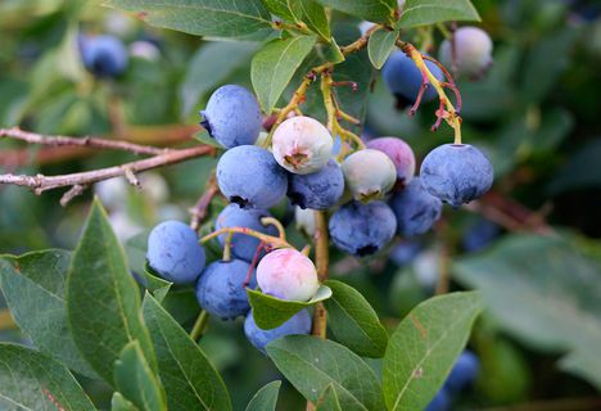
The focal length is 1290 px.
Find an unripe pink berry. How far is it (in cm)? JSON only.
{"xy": [288, 275], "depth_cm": 26.5}
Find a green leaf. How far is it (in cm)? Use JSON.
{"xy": [103, 298], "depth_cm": 25.0}
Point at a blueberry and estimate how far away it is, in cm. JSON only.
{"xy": [456, 174], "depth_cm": 26.8}
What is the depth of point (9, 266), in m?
0.277
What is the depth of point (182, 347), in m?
0.265
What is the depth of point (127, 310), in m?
0.250
